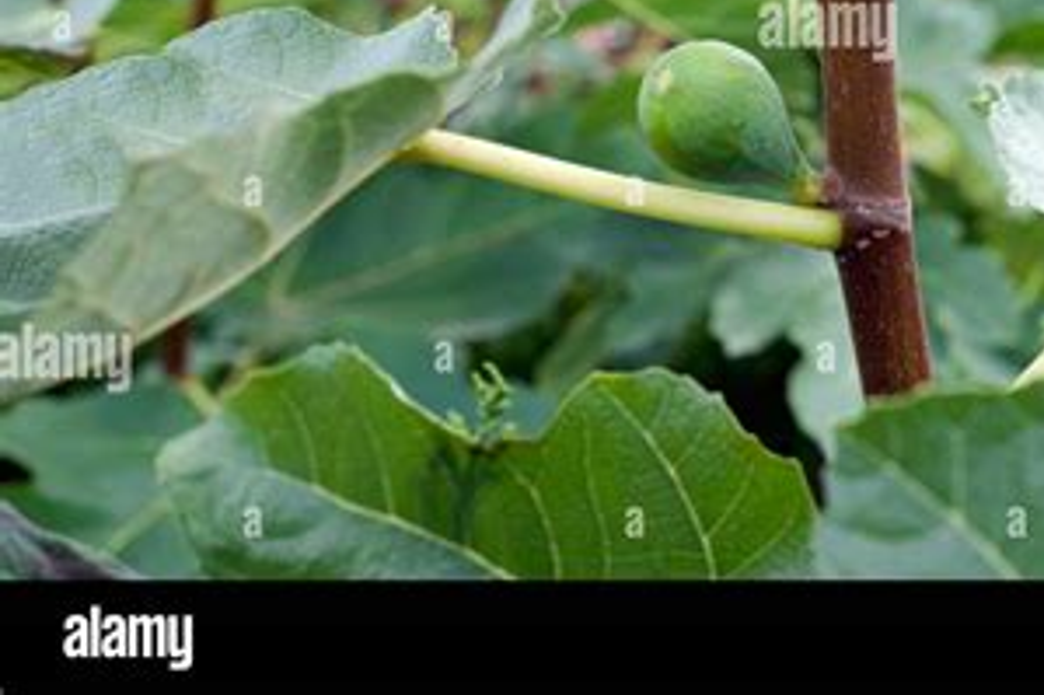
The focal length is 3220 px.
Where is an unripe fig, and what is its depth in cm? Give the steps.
Location: (721, 116)
Edges: (651, 68), (808, 179)
Size in the image = √((808 - 651)² + (179 - 68)²) = 192 px
Actual size ≈ 3.9 cm
Depth = focal length × actual size / size in the image = 3220 × 3.9 / 192 = 65.4 cm
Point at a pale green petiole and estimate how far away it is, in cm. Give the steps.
Location: (630, 193)
Edges: (410, 148), (843, 235)
Size in the image = √((843 - 410)² + (235 - 148)²) = 442 px
Actual size ≈ 8.8 cm
Depth = focal length × actual size / size in the image = 3220 × 8.8 / 442 = 64.1 cm
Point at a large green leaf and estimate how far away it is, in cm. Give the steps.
Location: (483, 494)
Edges: (162, 473), (804, 494)
Size in the image = √((804 - 162)² + (494 - 473)²) = 642 px
Actual size ≈ 12.9 cm
Depth = focal length × actual size / size in the image = 3220 × 12.9 / 642 = 64.7 cm
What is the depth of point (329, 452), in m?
0.647
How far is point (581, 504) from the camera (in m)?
0.642
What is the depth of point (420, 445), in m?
0.648
